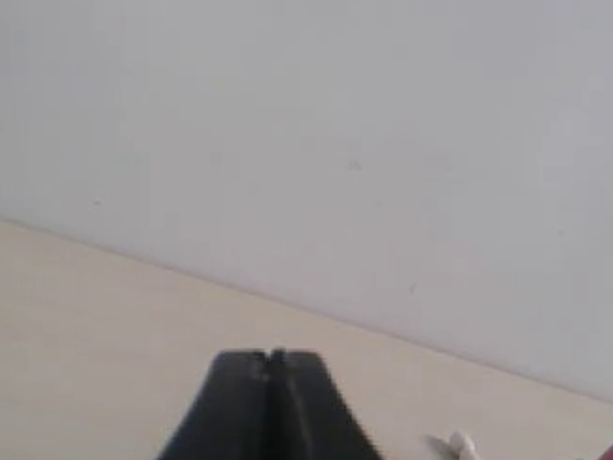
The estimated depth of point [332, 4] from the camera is 64.3 cm.
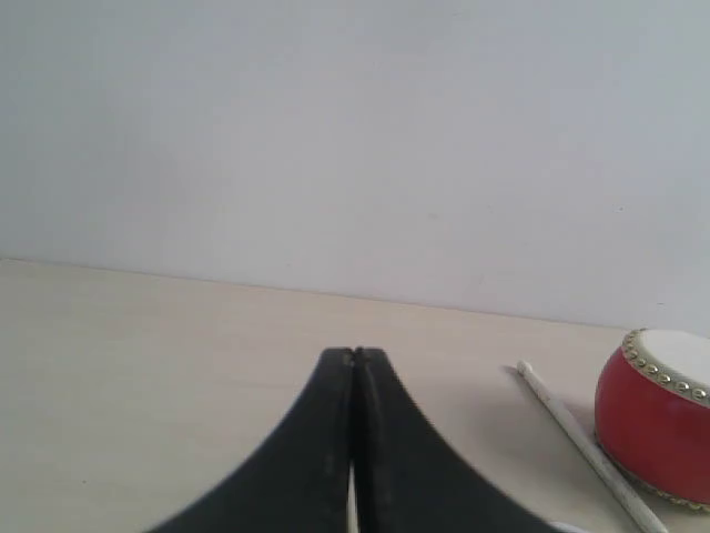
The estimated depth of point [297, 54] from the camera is 61.2 cm.
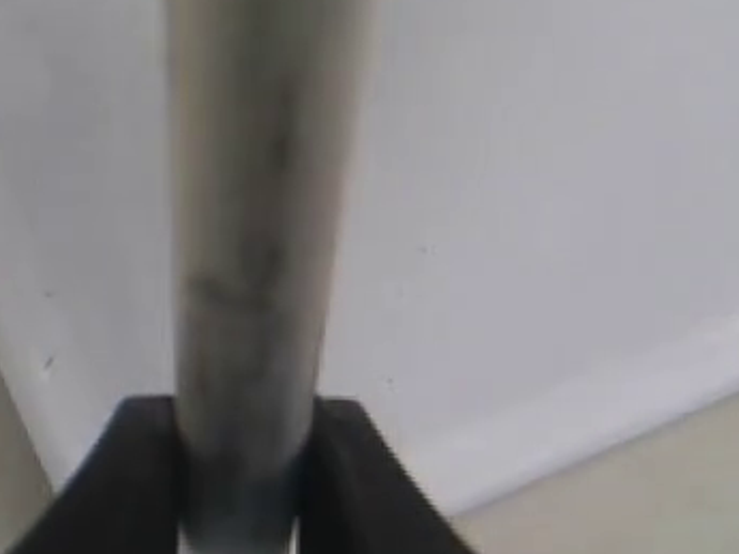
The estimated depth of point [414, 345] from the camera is 29.8 cm.
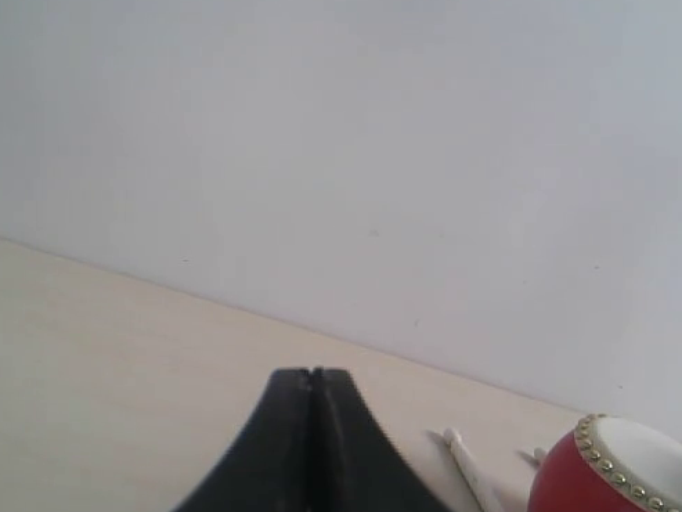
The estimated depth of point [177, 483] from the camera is 43.6 cm.
